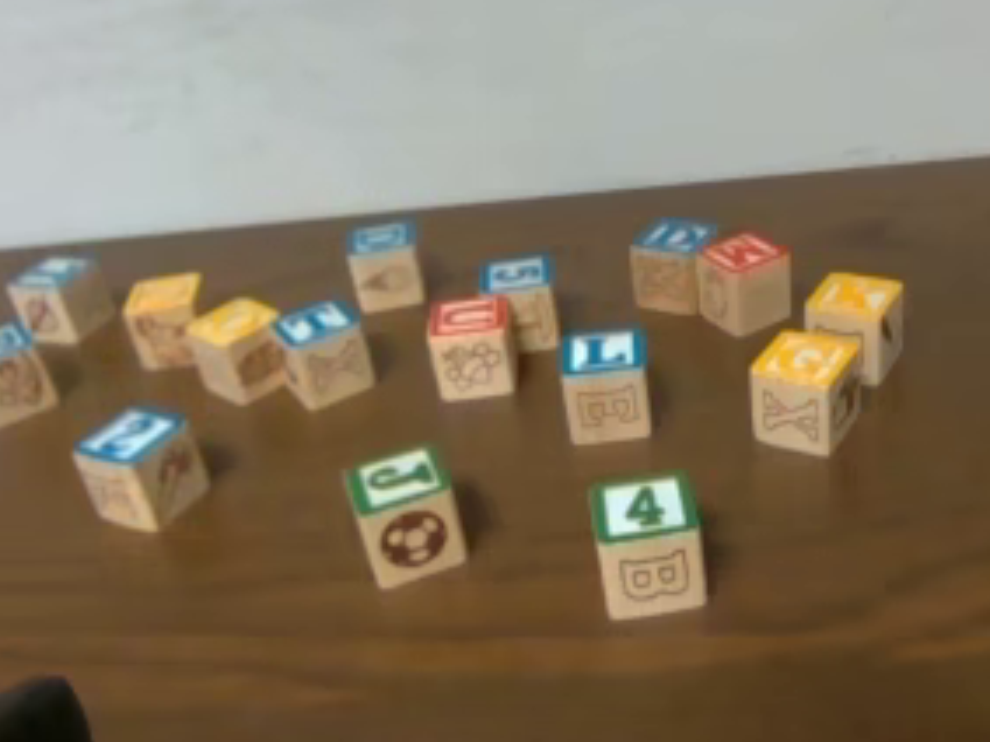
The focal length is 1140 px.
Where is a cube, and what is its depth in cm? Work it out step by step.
Location: (145, 474)
Opposite edges: (116, 416), (169, 523)
Size in the image = √((169 − 116)² + (523 − 416)²) = 119 px
True size ≈ 4.3 cm
Depth = focal length × true size ÷ size in the image = 1140 × 4.3 ÷ 119 = 41.2 cm
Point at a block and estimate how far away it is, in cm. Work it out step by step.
Location: (641, 509)
Opposite edges: (639, 482), (659, 613)
Size in the image = √((659 − 639)² + (613 − 482)²) = 133 px
True size ≈ 3.9 cm
Depth = focal length × true size ÷ size in the image = 1140 × 3.9 ÷ 133 = 33.4 cm
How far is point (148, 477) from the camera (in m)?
0.39
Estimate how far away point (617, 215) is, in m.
0.59
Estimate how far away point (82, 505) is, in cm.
41.9
